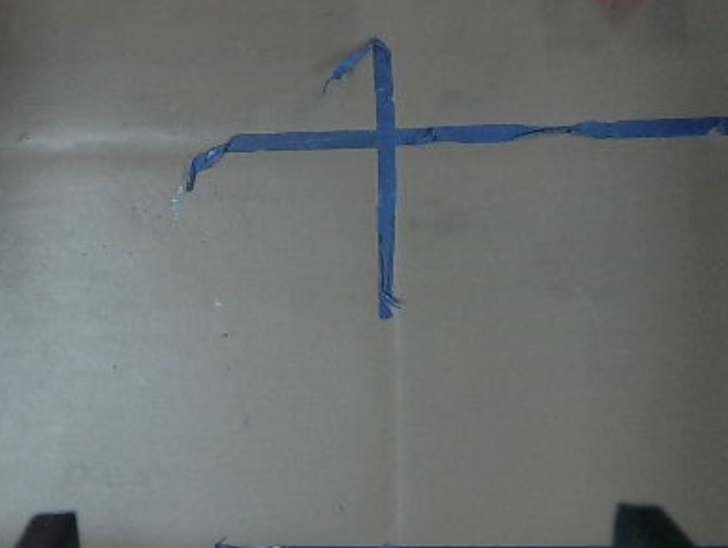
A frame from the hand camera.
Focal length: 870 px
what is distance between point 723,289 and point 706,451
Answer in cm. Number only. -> 9.2
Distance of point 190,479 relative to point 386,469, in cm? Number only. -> 11.4
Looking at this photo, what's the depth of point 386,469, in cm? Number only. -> 51.5
